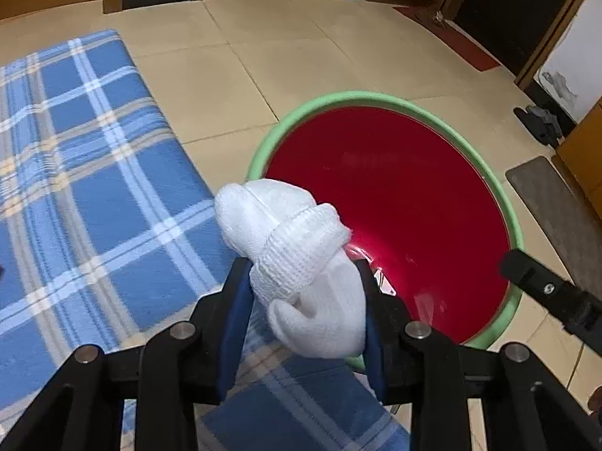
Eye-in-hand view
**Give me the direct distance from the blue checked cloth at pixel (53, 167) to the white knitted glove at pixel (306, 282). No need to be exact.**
18 centimetres

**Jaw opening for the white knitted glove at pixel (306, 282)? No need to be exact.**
4 centimetres

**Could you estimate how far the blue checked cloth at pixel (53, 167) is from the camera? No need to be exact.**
17 centimetres

